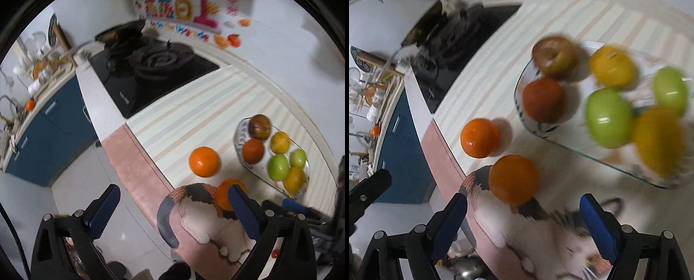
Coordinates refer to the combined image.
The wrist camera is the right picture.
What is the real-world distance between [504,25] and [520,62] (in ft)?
0.57

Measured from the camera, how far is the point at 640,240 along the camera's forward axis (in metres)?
0.05

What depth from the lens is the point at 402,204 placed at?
1.29m

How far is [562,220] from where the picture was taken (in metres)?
0.18

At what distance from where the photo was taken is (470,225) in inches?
10.05

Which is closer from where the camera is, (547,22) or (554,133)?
(554,133)

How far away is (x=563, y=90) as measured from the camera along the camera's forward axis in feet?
0.59

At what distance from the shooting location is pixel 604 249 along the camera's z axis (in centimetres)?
6.1

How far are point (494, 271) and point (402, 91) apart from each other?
3.654ft

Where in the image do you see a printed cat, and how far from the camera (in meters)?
[558,238], 0.181 meters

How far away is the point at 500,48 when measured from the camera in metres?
0.33

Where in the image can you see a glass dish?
(524,120)

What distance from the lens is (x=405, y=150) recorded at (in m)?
1.07

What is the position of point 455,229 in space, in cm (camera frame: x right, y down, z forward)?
(-4.1, 5.4, 8.3)

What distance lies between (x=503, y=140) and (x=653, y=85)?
0.23m

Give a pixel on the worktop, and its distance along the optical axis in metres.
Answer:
(576, 17), 0.248 metres

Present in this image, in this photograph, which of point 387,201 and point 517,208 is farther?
point 387,201

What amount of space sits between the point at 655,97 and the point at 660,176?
0.09 m

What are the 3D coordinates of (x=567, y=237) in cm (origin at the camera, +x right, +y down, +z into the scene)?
(5.9, 12.4, 17.6)

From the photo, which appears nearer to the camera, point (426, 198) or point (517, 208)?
point (517, 208)
